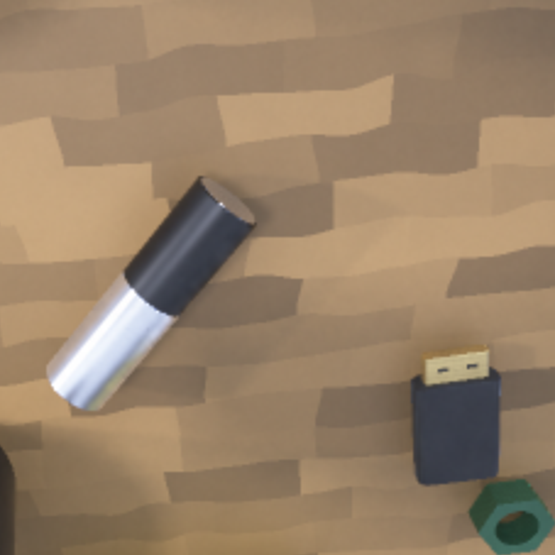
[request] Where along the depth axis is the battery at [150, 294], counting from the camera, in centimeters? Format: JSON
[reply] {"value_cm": 21.5}
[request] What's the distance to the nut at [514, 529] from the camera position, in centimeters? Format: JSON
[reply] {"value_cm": 27.7}
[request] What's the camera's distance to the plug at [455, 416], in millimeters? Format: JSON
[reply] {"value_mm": 252}
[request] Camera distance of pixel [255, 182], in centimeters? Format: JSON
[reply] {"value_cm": 22.6}
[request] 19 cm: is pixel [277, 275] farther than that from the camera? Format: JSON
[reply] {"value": true}
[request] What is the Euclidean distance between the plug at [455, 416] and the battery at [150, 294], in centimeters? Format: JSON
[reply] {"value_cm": 9.3}
